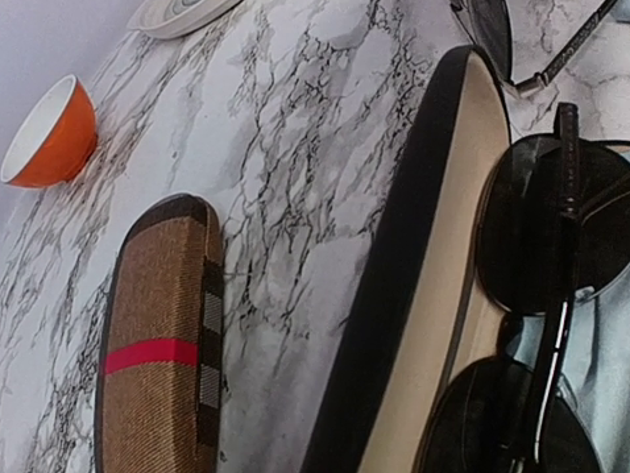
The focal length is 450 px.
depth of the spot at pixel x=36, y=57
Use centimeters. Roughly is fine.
About 45 cm
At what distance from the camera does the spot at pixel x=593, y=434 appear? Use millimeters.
About 95 mm
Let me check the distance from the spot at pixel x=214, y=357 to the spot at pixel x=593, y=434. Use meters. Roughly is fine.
About 0.14 m
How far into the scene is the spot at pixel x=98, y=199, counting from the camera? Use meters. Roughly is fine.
About 0.32 m
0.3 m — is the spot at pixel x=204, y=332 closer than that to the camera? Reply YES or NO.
YES
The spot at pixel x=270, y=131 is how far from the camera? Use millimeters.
About 248 mm
